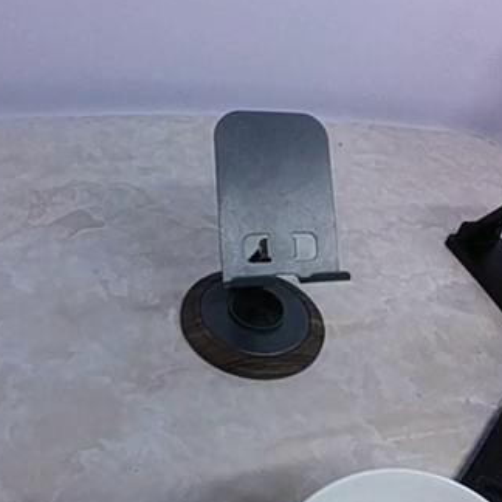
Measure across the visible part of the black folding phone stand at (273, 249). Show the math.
Physical size ~ 15.7 cm
Endpoints: (249, 378), (299, 113)
Apparent size = sqrt((299 - 249)**2 + (378 - 113)**2) = 270 px
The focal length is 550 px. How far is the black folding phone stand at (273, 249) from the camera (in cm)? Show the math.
Depth = focal length * physical size / apparent size = 550 * 15.7 / 270 = 32.0 cm
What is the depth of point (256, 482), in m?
0.268
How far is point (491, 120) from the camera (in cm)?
74.1
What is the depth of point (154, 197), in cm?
44.4
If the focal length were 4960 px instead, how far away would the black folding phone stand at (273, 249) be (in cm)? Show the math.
Depth = focal length * physical size / apparent size = 4960 * 15.7 / 270 = 288.4 cm
